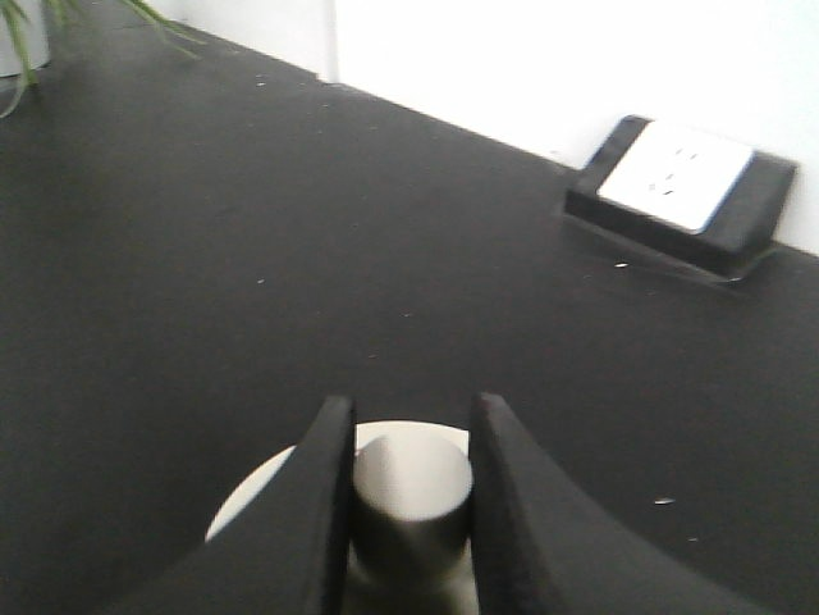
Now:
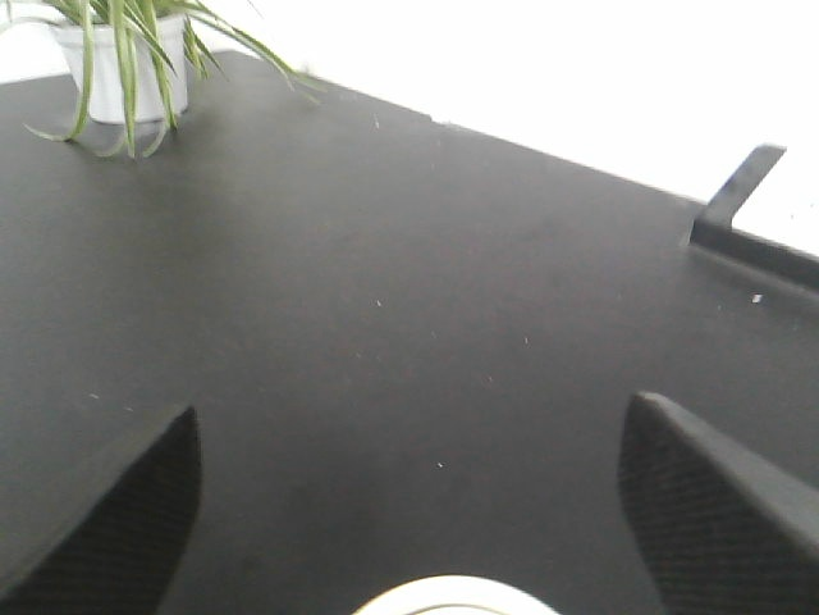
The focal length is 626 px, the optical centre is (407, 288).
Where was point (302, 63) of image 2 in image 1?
[178, 12]
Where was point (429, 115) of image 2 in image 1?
[315, 73]
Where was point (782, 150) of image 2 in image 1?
[648, 121]
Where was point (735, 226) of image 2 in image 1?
[603, 195]
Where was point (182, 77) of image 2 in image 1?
[40, 28]
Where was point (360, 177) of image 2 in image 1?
[242, 142]
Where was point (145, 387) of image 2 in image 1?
[3, 383]
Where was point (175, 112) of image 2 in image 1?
[34, 67]
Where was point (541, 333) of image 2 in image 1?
[422, 307]
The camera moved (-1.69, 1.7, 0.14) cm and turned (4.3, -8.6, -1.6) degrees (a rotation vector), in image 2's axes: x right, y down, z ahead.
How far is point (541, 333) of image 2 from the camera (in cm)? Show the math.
Same point in image 1: (422, 307)
Lens distortion: small
With the camera's turn undone = (422, 307) rotated by (-4.3, 8.6, 1.6) degrees = (516, 357)
Parallax in x = 516 − 541 = -25 px
Pixels from centre = 516 − 407 = 109 px
Depth = (focal length × move right − pixels from centre × move ahead) ÷ parallax = (626 × (-1.69) − 109 × 0.14) ÷ (-25) = (-1057.94 − 15.26) ÷ (-25) = -1073.2 ÷ (-25) = 42.9 cm
